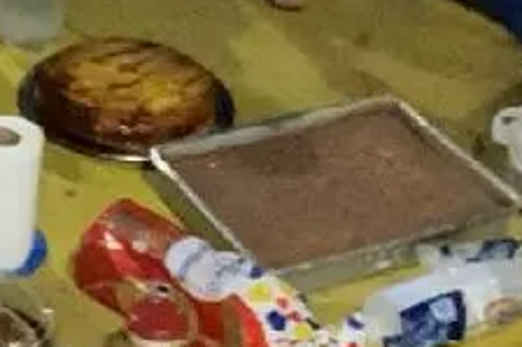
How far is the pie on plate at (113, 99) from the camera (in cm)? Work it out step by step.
Opposite edges: (18, 92), (234, 107)
Actual span ≈ 26.1 cm
Span in pixels = sqrt((234 - 18)^2 + (107 - 92)^2) = 217 px
Focal length ≈ 1850 px
Depth = focal length * actual span / span in pixels = 1850 * 26.1 / 217 = 222.5 cm
